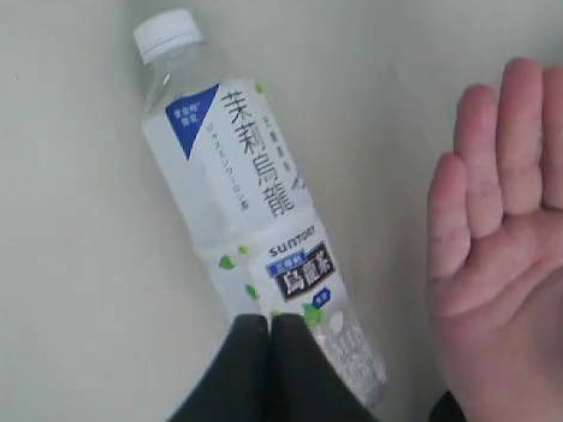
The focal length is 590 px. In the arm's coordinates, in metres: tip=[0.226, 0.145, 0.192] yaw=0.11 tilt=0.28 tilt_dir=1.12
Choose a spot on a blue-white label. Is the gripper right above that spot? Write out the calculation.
Blue-white label: at (250, 198)
Where the gripper would land: (212, 226)
Offset right in the image ≈ 0.017 m
Offset up in the image ≈ 0.013 m
Image right, in the arm's axes = (cos(yaw), sin(yaw)) = (cos(0.11), sin(0.11)) = (0.994, 0.110)
Image up, in the arm's axes = (-sin(yaw), cos(yaw)) = (-0.110, 0.994)
Move = offset right × image right + offset up × image up = 0.017 × (0.994, 0.110) + 0.013 × (-0.110, 0.994) = (0.015, 0.015) m
Target = tip + move = (0.226, 0.145) + (0.015, 0.015) = (0.241, 0.160) m
Length of the move = √(0.015² + 0.015²) = 0.021 m
Lined up (within 0.02 m)? 0.021 ≥ 0.02, so no
